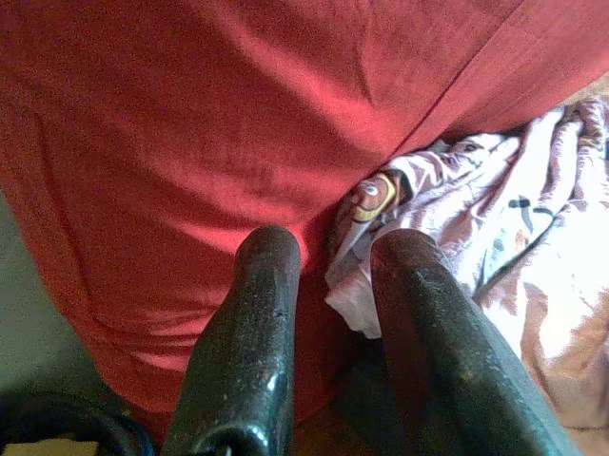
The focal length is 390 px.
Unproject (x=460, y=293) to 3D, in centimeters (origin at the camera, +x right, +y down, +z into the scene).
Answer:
(2.9, 1.2, 7.0)

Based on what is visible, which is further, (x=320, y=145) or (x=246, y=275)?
(x=320, y=145)

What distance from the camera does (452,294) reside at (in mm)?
69

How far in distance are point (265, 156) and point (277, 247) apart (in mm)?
137

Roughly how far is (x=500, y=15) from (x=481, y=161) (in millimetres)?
265

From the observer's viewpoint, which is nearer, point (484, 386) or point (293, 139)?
point (484, 386)

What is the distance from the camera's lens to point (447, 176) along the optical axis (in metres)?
0.452

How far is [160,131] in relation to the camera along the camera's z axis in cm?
16.8

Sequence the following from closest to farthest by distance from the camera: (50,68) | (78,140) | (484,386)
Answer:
(484,386), (50,68), (78,140)

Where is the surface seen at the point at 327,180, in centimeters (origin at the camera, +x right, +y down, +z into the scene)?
(1.9, -3.8, 30.0)

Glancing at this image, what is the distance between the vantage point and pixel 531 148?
1.653 ft

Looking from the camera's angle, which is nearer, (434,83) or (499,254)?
(434,83)

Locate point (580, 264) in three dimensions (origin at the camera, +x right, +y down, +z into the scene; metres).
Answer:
(0.336, 0.043, 0.454)

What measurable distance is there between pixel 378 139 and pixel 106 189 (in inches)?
7.47

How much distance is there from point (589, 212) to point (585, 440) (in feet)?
0.987

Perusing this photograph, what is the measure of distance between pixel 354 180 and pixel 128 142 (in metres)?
0.210

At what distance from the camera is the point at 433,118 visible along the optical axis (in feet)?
1.052

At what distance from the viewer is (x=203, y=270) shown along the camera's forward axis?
0.911 feet

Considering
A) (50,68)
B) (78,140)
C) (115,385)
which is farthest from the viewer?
(115,385)

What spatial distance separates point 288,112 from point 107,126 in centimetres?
8.6

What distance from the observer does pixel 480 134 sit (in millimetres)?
503

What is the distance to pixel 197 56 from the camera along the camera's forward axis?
0.478ft

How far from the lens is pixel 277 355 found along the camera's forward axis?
60 millimetres
